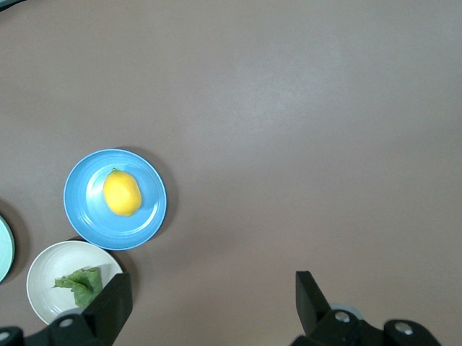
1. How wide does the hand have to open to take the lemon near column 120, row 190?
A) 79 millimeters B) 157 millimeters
A
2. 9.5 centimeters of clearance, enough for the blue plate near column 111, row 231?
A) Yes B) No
B
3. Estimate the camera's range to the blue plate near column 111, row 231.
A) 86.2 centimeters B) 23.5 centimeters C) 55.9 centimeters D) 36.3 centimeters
C
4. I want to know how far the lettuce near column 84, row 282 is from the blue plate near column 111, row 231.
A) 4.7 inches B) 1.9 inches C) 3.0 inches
A
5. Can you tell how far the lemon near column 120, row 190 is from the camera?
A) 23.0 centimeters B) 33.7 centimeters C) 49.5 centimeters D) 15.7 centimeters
C
